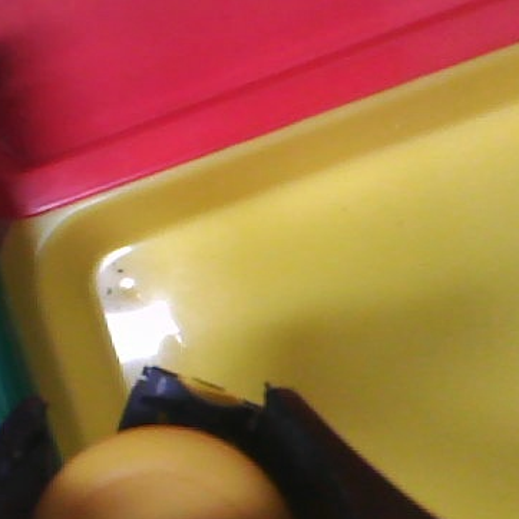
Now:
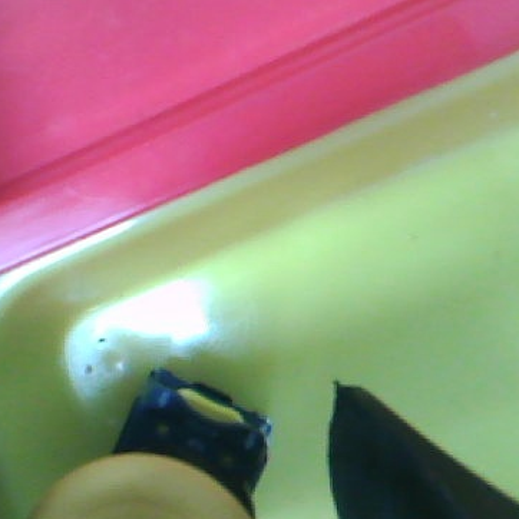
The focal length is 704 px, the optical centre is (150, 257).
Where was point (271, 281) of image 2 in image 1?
[244, 236]
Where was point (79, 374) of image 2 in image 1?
[103, 295]
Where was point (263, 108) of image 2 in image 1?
[244, 107]
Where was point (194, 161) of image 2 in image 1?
[196, 139]
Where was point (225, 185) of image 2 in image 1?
[216, 156]
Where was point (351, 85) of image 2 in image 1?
[304, 96]
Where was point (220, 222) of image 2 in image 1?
[210, 186]
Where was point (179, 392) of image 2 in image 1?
moved
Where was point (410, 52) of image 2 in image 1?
[343, 77]
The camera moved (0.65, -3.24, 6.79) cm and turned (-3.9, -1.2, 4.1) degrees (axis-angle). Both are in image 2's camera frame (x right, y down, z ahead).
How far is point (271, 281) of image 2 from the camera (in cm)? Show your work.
In image 1: (244, 236)
Lens distortion: small
Corrected for the turn = (244, 236) rotated by (3.9, 1.2, -4.1) degrees = (256, 181)
Disparity in y = 181 - 281 = -100 px
Pixels from centre = 181 - 257 = -76 px
Depth = (focal length * move down - pixels from centre * move ahead) / disparity = (704 * (-3.24) - (-76) * 6.79) / (-100) = (-2280.96 - (-516.04)) / (-100) = -1764.92 / (-100) = 17.6 cm
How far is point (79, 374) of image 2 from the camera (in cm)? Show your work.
In image 1: (103, 295)
Lens distortion: small
Corrected for the turn = (103, 295) rotated by (3.9, 1.2, -4.1) degrees = (119, 250)
Disparity in y = 250 - 374 = -124 px
Pixels from centre = 250 - 257 = -7 px
Depth = (focal length * move down - pixels from centre * move ahead) / disparity = (704 * (-3.24) - (-7) * 6.79) / (-124) = (-2280.96 - (-47.53)) / (-124) = -2233.43 / (-124) = 18.0 cm
